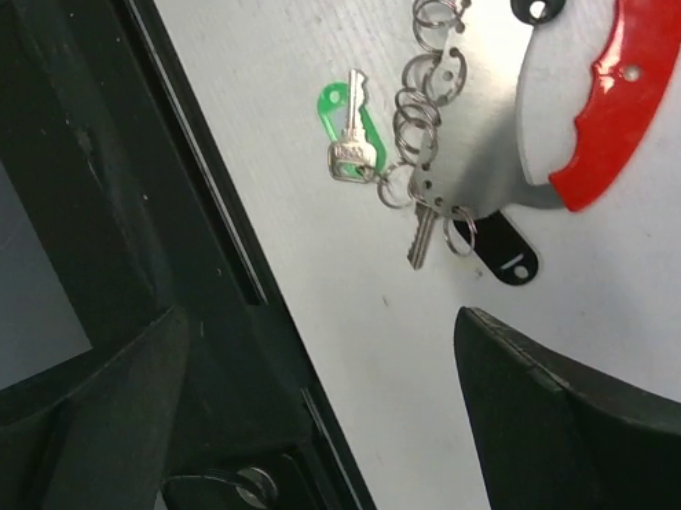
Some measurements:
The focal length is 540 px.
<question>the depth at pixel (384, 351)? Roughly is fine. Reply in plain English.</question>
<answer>Depth: 29 cm.</answer>
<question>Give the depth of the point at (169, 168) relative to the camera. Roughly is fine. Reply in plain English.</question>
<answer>Depth: 31 cm.</answer>
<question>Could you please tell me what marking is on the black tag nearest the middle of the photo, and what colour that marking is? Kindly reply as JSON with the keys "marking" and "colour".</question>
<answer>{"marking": "short line", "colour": "white"}</answer>
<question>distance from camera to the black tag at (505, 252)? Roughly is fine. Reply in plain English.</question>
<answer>About 25 cm from the camera.</answer>
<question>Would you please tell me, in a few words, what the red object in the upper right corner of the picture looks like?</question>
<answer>A curved red handle with finger grips</answer>
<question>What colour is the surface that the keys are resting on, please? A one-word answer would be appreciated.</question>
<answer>White</answer>
